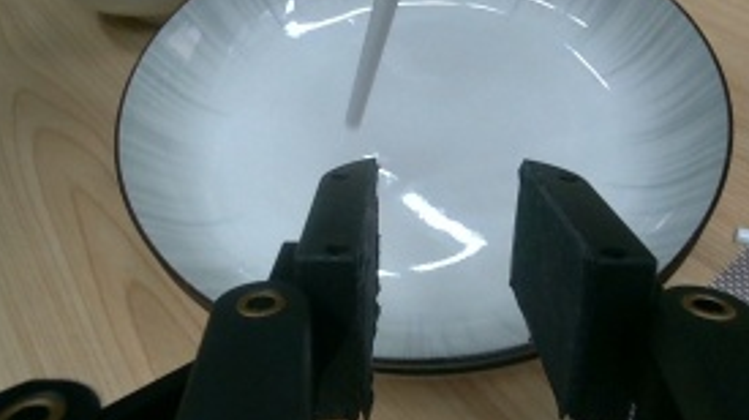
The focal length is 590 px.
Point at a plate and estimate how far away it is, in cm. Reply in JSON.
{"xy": [221, 132], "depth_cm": 20.2}
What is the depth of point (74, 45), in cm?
26.3
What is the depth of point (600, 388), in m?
0.078
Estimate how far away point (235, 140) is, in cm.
20.2
